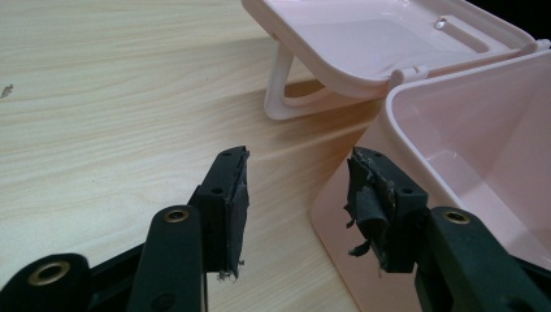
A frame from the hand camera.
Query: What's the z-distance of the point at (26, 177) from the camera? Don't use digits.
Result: twenty centimetres
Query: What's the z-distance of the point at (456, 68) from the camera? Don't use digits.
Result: eighteen centimetres
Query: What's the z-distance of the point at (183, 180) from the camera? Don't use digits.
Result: twenty-two centimetres
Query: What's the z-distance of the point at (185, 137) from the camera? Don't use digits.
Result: twenty-five centimetres
